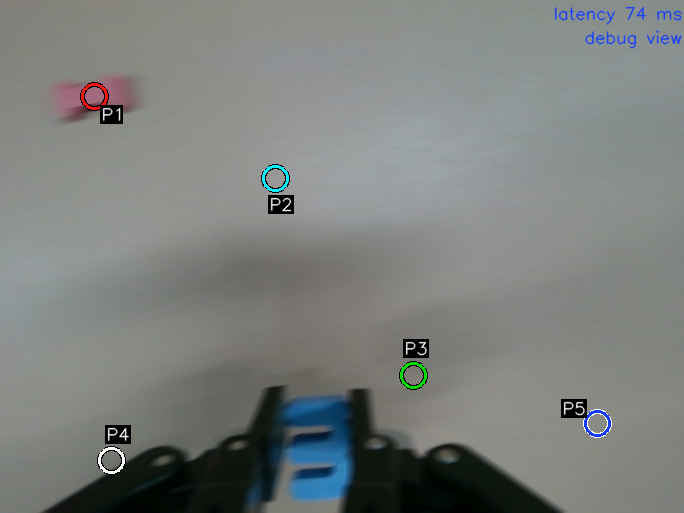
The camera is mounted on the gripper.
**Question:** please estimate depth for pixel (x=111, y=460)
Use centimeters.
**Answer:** 21.7 cm

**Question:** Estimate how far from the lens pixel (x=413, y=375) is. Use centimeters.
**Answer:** 21.6 cm

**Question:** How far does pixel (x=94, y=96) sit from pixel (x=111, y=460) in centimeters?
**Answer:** 18.6 cm

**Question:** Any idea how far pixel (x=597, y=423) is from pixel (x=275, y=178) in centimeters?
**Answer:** 21.3 cm

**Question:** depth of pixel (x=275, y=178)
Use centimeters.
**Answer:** 20.4 cm

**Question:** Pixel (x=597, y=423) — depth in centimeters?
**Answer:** 22.0 cm

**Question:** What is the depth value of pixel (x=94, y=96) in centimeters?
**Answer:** 19.7 cm

